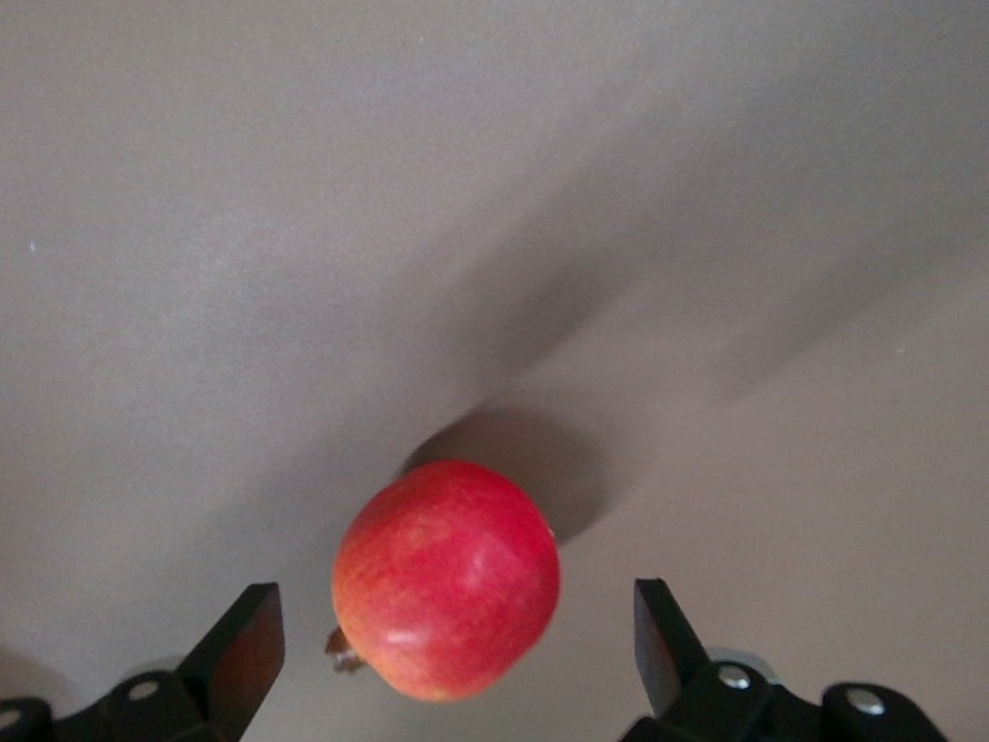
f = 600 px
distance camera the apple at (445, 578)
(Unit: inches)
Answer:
7.0 inches
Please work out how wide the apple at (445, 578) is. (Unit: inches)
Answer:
2.9 inches
